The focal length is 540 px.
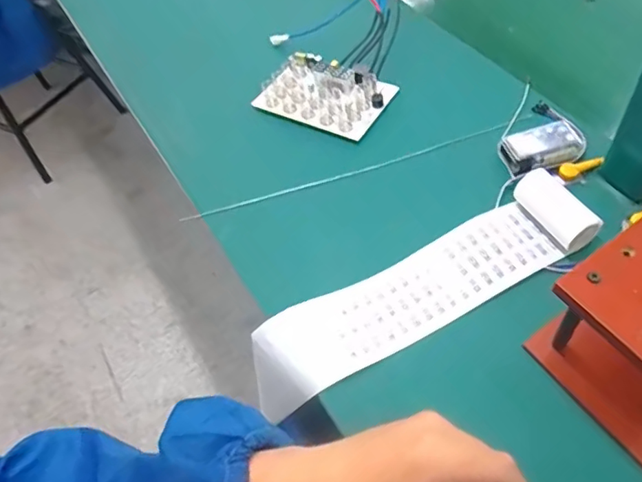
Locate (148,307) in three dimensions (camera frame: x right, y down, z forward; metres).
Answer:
(-0.409, 0.158, 1.327)

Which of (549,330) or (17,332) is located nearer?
(549,330)

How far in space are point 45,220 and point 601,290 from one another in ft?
5.235

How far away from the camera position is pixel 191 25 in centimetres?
113.1

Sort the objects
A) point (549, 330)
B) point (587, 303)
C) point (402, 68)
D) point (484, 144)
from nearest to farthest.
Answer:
point (587, 303) → point (549, 330) → point (484, 144) → point (402, 68)

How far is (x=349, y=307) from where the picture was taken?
0.417m

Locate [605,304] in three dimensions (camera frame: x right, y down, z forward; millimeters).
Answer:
(159, 36, 294)

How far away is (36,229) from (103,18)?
29.99 inches

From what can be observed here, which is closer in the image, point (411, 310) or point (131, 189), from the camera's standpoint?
point (411, 310)

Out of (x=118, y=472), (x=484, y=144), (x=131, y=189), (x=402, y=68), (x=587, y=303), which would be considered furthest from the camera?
(x=131, y=189)

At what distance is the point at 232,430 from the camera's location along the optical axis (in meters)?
0.338

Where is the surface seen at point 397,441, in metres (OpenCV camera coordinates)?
(0.042, 0.109, 0.292)

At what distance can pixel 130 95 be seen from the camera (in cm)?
121.2

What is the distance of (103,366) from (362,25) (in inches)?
40.04

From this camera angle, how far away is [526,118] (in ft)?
1.689

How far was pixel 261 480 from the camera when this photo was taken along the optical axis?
0.320 metres

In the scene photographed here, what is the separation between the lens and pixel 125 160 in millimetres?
1647

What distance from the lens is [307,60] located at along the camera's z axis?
590 millimetres

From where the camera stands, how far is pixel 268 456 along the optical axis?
0.335 m

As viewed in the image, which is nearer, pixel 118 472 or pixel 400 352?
pixel 118 472

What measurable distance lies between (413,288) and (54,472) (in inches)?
10.71

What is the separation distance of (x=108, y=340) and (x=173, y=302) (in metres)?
0.173

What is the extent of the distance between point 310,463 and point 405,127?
0.523m
